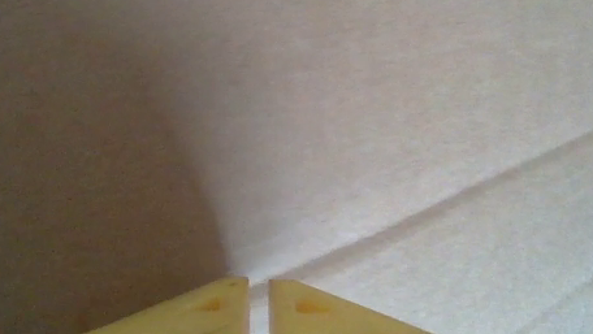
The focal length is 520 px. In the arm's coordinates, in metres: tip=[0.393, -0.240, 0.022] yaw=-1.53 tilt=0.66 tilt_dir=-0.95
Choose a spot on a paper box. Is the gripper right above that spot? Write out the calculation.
Paper box: pixel (293, 61)
Where the gripper would land: (227, 279)
Offset right in the image: about 0.015 m
Offset up in the image: about 0.043 m
Image right, in the arm's axes = (cos(yaw), sin(yaw)) = (cos(-1.53), sin(-1.53)) = (0.041, -0.999)
Image up, in the arm's axes = (-sin(yaw), cos(yaw)) = (0.999, 0.041)
Move = offset right * image right + offset up * image up = 0.015 * (0.041, -0.999) + 0.043 * (0.999, 0.041) = (0.044, -0.013) m
Goal = tip + move = (0.393, -0.240) + (0.044, -0.013) = (0.437, -0.253) m
Distance to move = sqrt(0.044^2 + (-0.013)^2) = 0.046 m
Lined up (within 0.02 m)? 0.046 >= 0.02, so no
